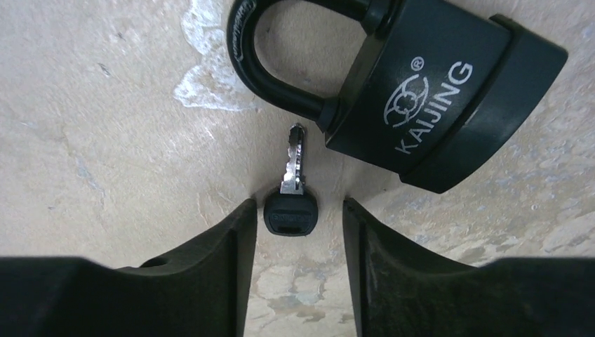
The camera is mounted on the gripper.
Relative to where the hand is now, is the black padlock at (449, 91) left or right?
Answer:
right
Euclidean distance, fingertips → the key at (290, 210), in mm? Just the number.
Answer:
6
